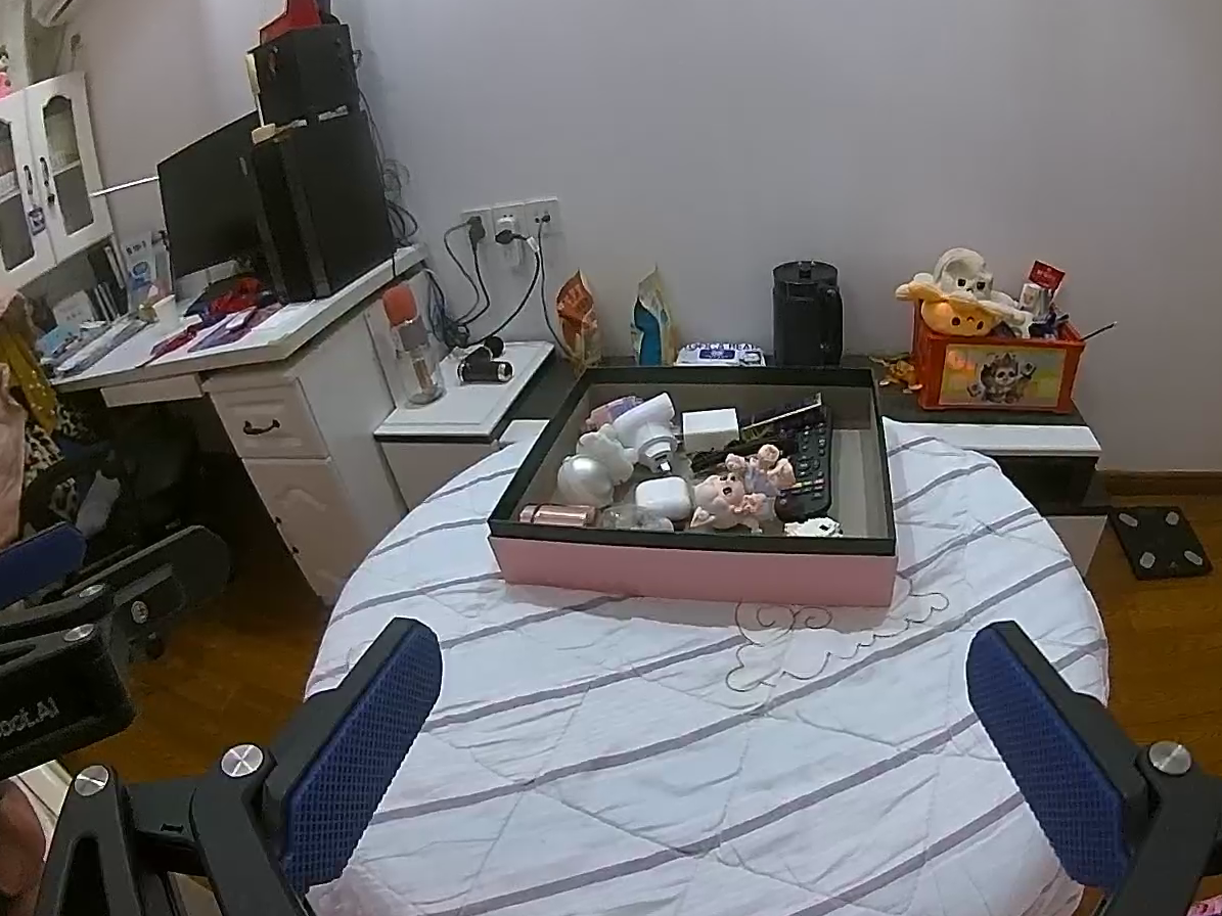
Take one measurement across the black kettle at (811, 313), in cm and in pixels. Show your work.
True size ~ 14.2 cm
Edge pixels: (773, 313), (843, 313)
Size in pixels = 843 - 773 = 70 px
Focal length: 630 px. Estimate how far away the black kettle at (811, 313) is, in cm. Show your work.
Distance = focal length * true size / size in pixels = 630 * 14.2 / 70 = 127.8 cm
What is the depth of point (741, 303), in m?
1.377
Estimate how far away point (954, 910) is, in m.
0.229
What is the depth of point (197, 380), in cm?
102.2
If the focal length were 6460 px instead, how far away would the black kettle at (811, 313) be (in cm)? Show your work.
Distance = focal length * true size / size in pixels = 6460 * 14.2 / 70 = 1310.5 cm
